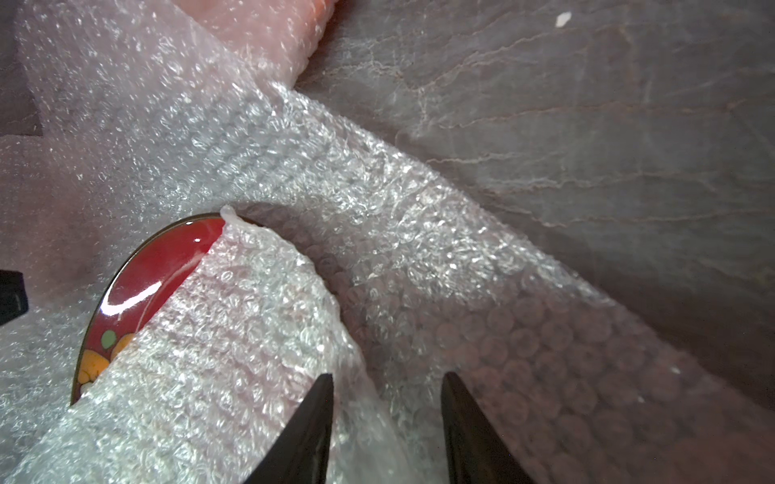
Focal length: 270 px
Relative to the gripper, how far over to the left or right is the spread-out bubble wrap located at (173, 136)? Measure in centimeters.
14.5 centimetres left

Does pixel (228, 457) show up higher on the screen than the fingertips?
no

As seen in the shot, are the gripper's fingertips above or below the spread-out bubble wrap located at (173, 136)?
below

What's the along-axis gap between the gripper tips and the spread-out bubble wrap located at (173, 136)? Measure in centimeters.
13.1 centimetres

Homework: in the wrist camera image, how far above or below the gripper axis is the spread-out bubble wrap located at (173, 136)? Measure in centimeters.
6.2 centimetres up

